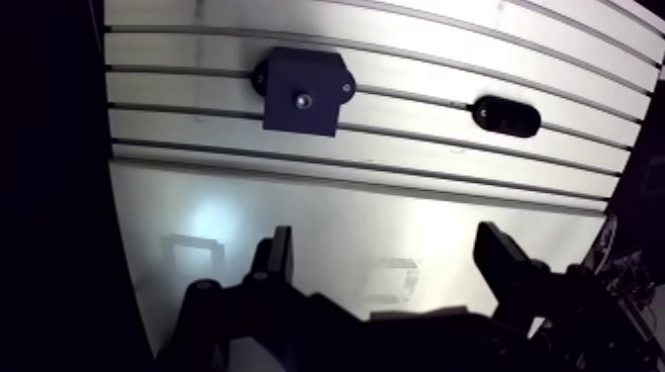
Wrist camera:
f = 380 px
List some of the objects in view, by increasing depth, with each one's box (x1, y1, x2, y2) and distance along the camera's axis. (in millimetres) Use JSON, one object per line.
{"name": "dark purple box", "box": [252, 47, 355, 137], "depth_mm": 359}
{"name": "black oval plastic part", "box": [472, 96, 541, 138], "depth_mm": 422}

